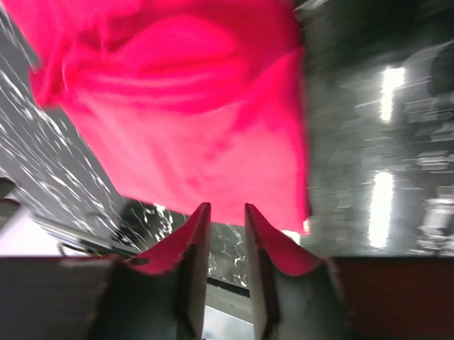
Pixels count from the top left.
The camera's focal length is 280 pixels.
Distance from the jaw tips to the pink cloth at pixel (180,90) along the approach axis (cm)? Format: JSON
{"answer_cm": 8.1}

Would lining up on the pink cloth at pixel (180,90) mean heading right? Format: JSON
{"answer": false}

